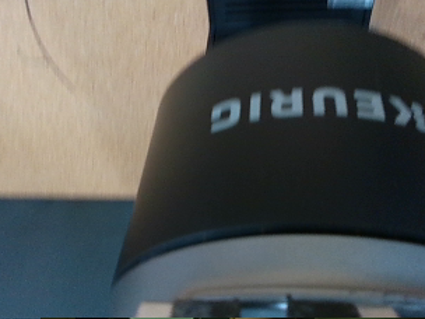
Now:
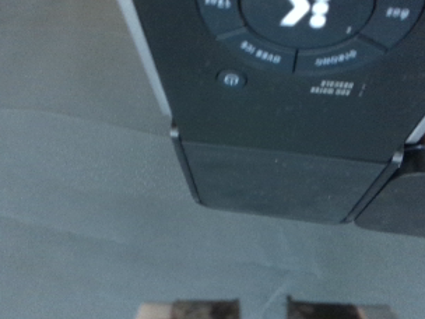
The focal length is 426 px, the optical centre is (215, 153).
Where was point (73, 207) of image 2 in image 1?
out of view
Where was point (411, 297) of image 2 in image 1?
out of view
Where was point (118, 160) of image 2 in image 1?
out of view
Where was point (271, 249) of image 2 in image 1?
out of view
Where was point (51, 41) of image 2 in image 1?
[34, 263]
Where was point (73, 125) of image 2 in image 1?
out of view
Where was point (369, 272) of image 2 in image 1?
out of view
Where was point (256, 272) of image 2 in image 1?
out of view
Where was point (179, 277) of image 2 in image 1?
out of view
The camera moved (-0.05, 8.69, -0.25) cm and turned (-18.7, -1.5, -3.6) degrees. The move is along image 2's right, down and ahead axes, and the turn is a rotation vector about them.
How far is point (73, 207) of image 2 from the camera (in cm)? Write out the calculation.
Match in image 1: out of view, so can't triangulate
Estimated depth: about 45.2 cm
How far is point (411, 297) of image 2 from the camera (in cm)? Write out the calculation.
Match in image 1: out of view, so can't triangulate
Estimated depth: about 40.1 cm
